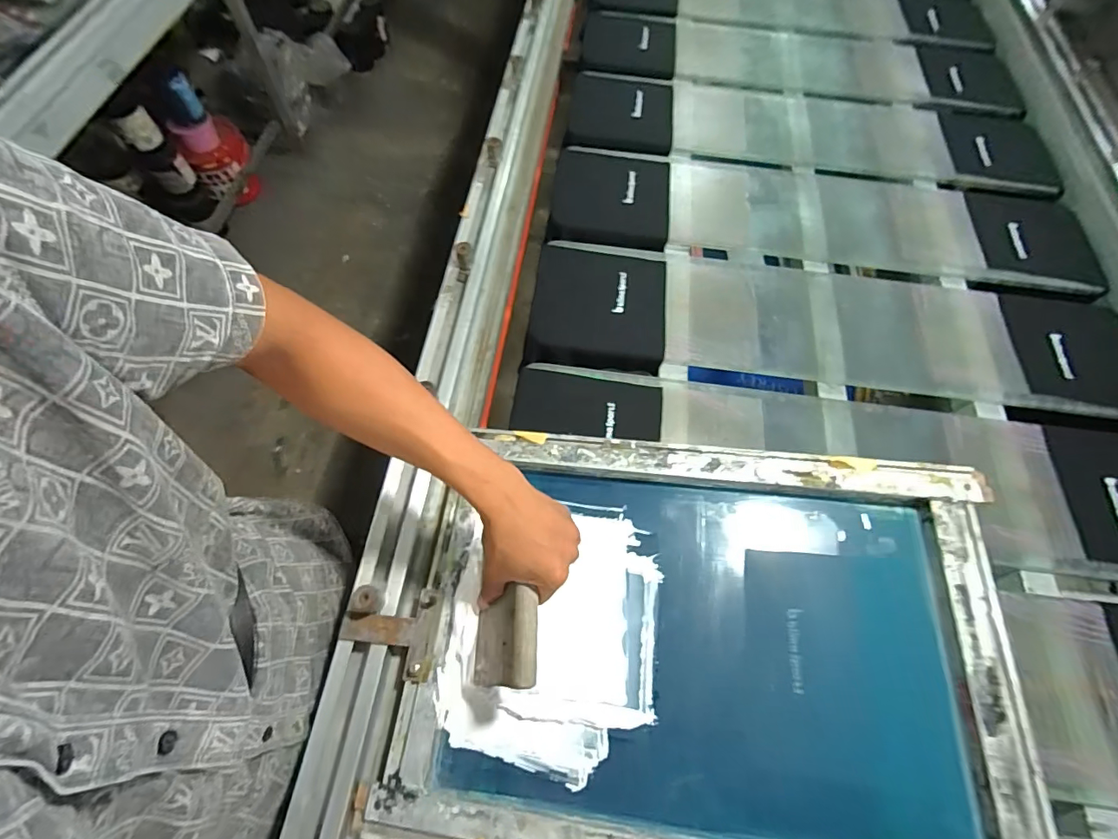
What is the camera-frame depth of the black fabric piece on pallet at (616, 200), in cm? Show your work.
Edges: (551, 193), (669, 207)
Real size across the line of sight ≈ 19.6 cm
Apparent size = √((669 - 551)² + (207 - 193)²) = 119 px
Focal length ≈ 490 px
Depth = focal length × real size / apparent size = 490 × 19.6 / 119 = 80.7 cm
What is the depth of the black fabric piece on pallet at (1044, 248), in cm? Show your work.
Edges: (964, 195), (1107, 287)
Real size across the line of sight ≈ 28.0 cm
Apparent size = √((1107 - 964)² + (287 - 195)²) = 170 px
Depth = focal length × real size / apparent size = 490 × 28.0 / 170 = 80.7 cm
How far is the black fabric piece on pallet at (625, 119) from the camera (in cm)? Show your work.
Edges: (567, 109), (672, 120)
Real size across the line of sight ≈ 19.5 cm
Apparent size = √((672 - 567)² + (120 - 109)²) = 106 px
Depth = focal length × real size / apparent size = 490 × 19.5 / 106 = 90.1 cm
